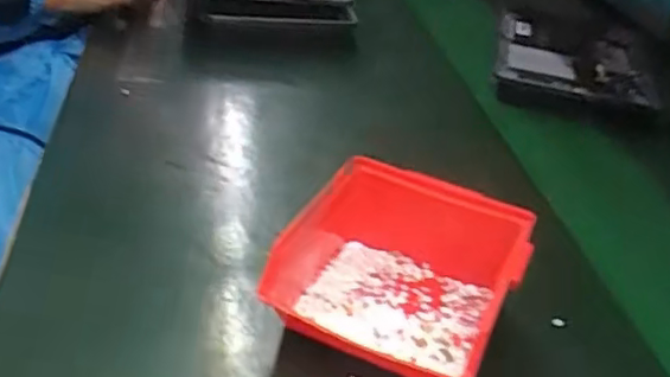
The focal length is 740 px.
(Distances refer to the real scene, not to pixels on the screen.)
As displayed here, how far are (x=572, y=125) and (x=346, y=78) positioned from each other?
0.25 m

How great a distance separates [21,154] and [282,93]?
0.955ft

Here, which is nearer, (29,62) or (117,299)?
(117,299)

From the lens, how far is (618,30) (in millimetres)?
977

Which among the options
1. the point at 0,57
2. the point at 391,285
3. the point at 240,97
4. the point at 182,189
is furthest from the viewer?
the point at 0,57

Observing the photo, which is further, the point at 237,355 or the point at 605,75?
the point at 605,75

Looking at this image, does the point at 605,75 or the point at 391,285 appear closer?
the point at 391,285

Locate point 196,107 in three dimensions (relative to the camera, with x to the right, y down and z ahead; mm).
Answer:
(-130, -76, 683)

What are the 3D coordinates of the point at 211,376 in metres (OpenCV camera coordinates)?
(-0.067, 0.101, 0.399)

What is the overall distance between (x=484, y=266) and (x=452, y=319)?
0.06 metres

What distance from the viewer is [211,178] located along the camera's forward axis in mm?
562

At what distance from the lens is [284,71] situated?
77.7 centimetres

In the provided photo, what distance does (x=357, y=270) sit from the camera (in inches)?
19.11

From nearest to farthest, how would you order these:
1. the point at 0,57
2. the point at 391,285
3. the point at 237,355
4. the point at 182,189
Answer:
the point at 237,355 → the point at 391,285 → the point at 182,189 → the point at 0,57

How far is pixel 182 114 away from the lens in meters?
0.68

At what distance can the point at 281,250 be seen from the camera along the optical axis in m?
0.40

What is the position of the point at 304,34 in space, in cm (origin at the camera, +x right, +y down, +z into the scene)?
(-3.5, -17.6, 83.9)

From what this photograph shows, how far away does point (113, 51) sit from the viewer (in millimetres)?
824

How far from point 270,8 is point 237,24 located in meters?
0.04

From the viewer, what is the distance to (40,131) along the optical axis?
0.79m

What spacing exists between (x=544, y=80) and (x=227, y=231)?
0.44 meters

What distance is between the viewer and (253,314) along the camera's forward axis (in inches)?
17.27

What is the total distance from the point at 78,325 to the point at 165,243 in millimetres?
85
